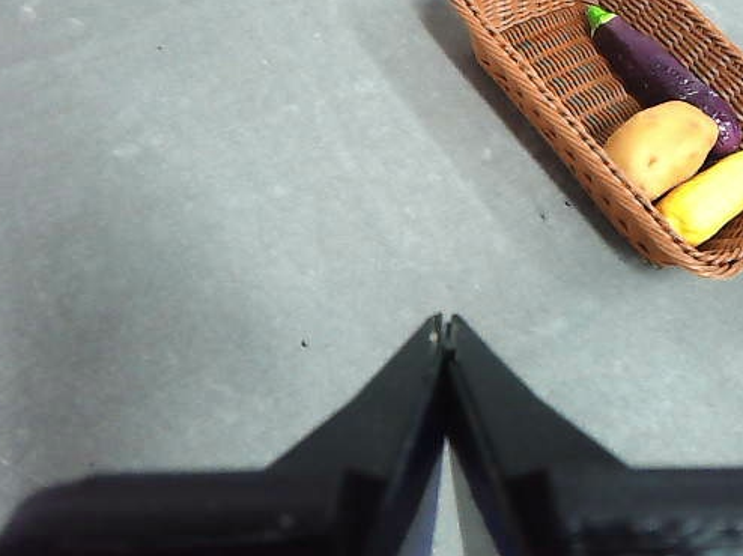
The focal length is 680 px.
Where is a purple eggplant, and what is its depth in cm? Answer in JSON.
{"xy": [652, 74], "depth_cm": 53.6}
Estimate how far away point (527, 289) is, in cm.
45.4
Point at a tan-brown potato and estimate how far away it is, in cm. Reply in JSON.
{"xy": [665, 142], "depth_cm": 46.9}
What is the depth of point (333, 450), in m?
0.08
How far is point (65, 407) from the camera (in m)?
0.35
